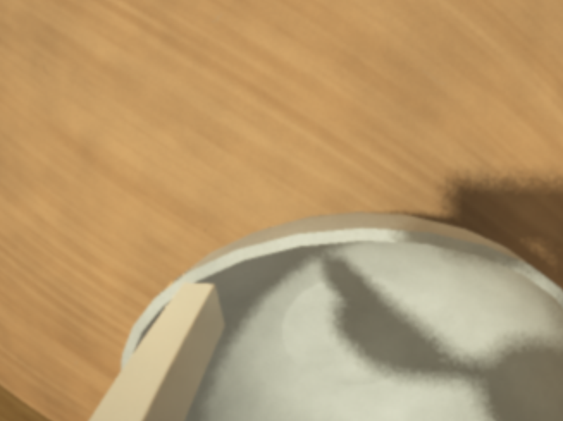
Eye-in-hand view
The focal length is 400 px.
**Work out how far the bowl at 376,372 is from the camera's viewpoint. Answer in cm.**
18.0 centimetres

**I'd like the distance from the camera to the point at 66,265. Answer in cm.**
18.6 centimetres

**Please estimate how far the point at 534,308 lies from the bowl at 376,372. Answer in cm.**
8.9 centimetres

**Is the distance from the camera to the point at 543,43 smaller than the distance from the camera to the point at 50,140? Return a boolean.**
true

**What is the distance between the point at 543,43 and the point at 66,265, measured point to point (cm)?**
23.5 centimetres

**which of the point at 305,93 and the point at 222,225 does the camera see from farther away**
the point at 222,225

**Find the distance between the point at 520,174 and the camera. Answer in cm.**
13.6 centimetres

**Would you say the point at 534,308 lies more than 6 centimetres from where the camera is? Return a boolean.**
true

